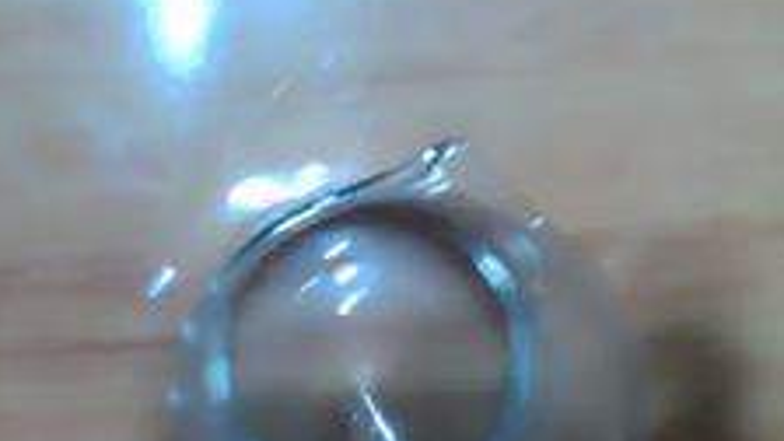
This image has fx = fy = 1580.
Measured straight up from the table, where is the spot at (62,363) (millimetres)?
0
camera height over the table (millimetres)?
397
